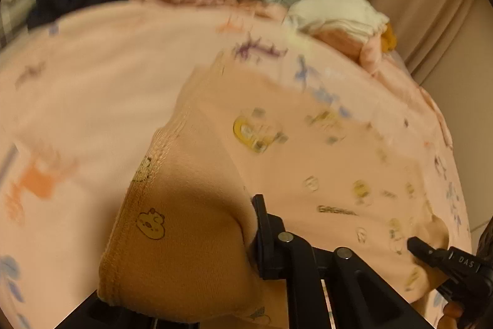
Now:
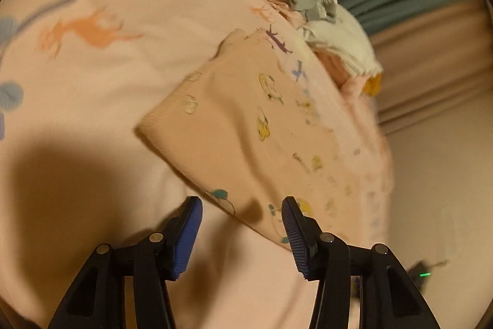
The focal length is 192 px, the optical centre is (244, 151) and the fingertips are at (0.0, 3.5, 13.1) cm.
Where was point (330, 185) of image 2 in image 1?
[387, 202]
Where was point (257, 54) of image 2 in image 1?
[226, 91]
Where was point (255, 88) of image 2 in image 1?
[230, 152]
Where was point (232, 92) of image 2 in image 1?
[200, 175]
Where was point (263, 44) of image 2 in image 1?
[233, 68]
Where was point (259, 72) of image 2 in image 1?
[233, 119]
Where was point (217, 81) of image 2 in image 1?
[176, 166]
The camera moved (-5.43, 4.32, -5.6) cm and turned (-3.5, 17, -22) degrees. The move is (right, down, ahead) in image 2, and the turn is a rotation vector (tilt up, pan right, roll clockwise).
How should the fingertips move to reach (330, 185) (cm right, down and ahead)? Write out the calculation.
In image 1: (387, 202)
Lens distortion: too large to triangulate
Depth ≈ 25.8 cm
Right of the camera ≈ 12.6 cm
Down from the camera ≈ 4.9 cm
Offset = (right, down, depth) - fingertips = (12.6, 4.9, 25.8) - (0.0, 3.5, 13.1) = (12.6, 1.4, 12.7) cm
Would the fingertips close on that exact spot? no
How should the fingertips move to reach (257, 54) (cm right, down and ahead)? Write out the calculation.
In image 1: (226, 91)
Lens distortion: small
Without the rotation = (226, 91) rotated by (3.5, -17, 22) degrees = (195, 60)
Shift in x = 195 - 257 = -62 px
Pixels from centre = 195 - 244 = -49 px
Depth = (focal length × move right - pixels from centre × move ahead) / shift = (192 × (-5.43) - (-49) × (-5.6)) / (-62) = (-1042.56 - 274.4) / (-62) = -1316.96 / (-62) = 21.2 cm
Right of the camera ≈ 1.6 cm
Down from the camera ≈ -11.8 cm
Offset = (right, down, depth) - fingertips = (1.6, -11.8, 21.2) - (0.0, 3.5, 13.1) = (1.6, -15.3, 8.1) cm
Would the fingertips close on that exact spot? no
